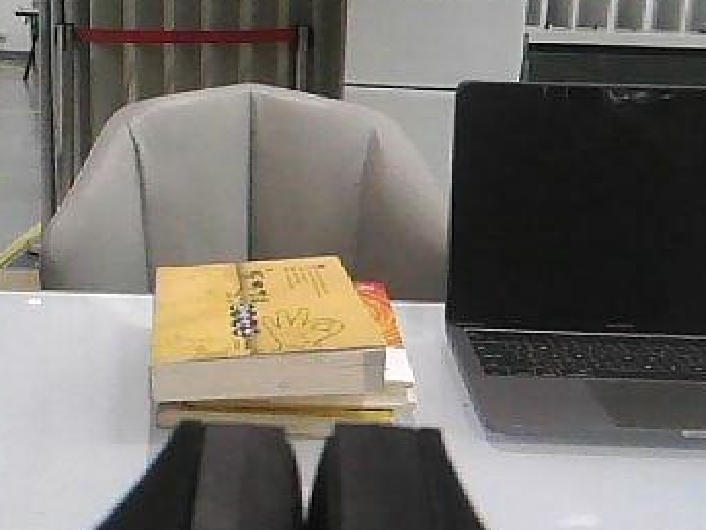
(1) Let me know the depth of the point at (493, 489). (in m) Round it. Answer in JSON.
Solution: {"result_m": 0.60}
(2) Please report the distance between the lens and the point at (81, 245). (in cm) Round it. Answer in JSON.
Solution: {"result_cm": 110}
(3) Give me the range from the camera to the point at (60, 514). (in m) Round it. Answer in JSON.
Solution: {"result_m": 0.55}
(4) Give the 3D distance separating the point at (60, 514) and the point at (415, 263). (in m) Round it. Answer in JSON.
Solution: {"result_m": 0.66}
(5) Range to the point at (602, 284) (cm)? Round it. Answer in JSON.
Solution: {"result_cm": 86}
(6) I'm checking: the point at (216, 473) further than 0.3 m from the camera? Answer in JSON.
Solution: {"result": false}
